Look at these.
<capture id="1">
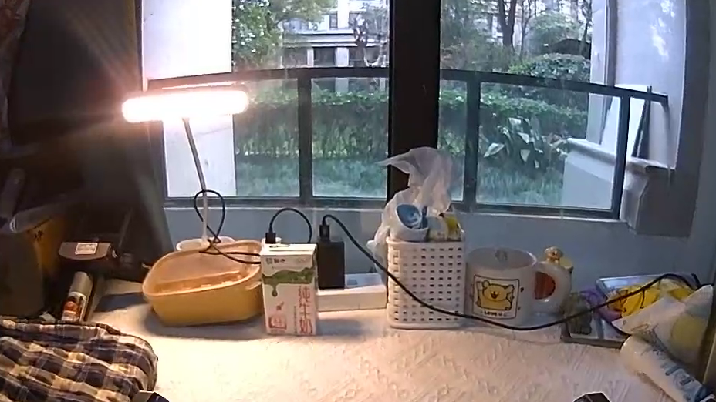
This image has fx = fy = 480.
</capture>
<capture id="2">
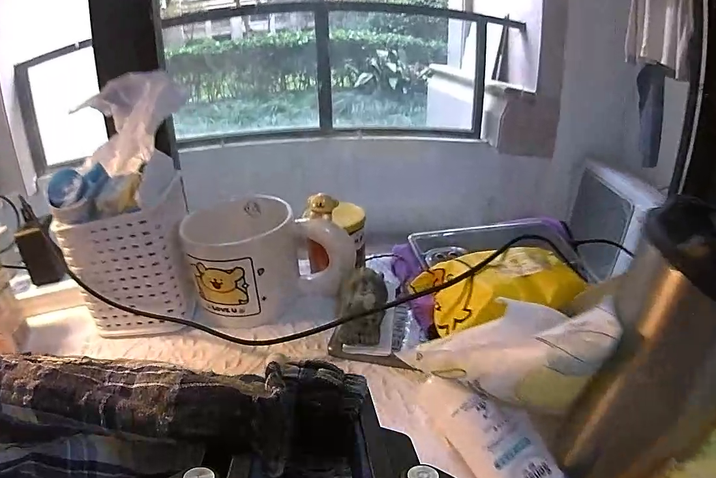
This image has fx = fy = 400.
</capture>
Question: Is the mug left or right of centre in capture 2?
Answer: left

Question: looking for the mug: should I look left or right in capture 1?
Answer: right

